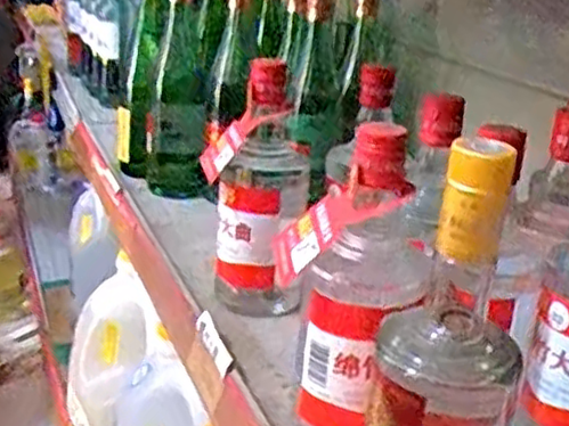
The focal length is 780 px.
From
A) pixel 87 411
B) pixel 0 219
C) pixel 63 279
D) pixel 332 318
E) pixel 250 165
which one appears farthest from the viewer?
pixel 0 219

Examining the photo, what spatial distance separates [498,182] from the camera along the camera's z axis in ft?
1.235

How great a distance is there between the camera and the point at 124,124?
1014mm

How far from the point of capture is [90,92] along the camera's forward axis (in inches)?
54.57

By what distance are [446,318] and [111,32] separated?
1059 millimetres

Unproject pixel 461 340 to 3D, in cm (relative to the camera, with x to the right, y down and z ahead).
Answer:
(9.4, 6.7, 41.0)

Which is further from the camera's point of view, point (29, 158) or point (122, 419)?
point (29, 158)

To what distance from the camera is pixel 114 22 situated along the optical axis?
132.8 cm

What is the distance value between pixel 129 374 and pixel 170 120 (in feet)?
1.001

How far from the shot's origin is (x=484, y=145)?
14.69 inches

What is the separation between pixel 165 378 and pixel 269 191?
0.273 metres

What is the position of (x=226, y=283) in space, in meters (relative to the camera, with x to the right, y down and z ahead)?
(-0.052, 0.063, 0.704)

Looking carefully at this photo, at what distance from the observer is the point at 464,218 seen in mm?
384

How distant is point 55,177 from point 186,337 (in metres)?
1.480

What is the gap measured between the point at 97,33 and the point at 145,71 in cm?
39.8

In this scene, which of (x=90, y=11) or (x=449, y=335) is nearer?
(x=449, y=335)

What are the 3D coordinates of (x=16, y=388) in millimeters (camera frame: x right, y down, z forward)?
(-505, 333, 1501)

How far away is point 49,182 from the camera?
2050mm

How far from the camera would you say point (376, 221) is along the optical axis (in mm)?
454

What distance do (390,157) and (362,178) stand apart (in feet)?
0.067

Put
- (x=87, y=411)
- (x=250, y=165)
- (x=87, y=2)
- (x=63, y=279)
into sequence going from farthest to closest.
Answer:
1. (x=63, y=279)
2. (x=87, y=2)
3. (x=87, y=411)
4. (x=250, y=165)

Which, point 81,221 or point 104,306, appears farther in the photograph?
point 81,221

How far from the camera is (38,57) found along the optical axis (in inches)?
82.49
